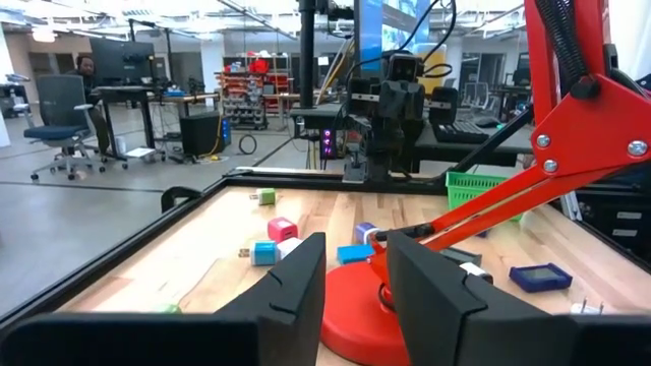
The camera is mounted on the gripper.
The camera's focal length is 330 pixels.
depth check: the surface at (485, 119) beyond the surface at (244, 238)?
yes

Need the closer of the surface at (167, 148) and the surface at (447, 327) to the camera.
the surface at (447, 327)

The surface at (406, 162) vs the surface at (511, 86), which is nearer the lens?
the surface at (406, 162)

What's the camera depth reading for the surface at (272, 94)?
4.95 m

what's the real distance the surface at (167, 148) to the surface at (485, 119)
4.21 m

